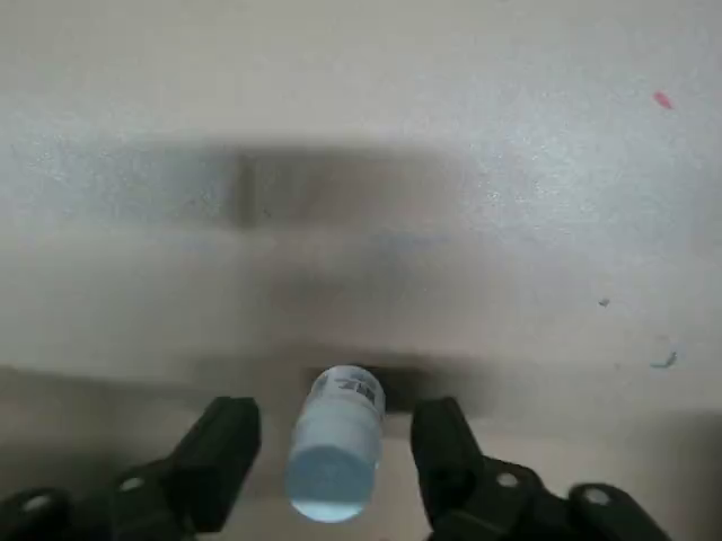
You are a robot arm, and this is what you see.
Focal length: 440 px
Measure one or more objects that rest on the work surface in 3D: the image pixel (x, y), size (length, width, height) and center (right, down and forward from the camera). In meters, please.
- white plastic bottle: [336, 449], [0.029, 0.028, 0.058], [-0.007, 0.059, 0.162] m

